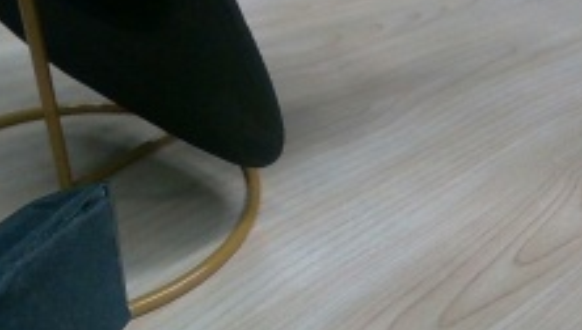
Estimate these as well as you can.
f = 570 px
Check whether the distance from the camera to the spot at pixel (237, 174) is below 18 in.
yes

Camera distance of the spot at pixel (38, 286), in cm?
7.3 cm

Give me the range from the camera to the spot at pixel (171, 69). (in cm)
19.0 cm

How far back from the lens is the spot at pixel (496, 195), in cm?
26.0 cm

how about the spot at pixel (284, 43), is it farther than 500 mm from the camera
no

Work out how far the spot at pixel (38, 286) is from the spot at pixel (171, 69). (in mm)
126 mm

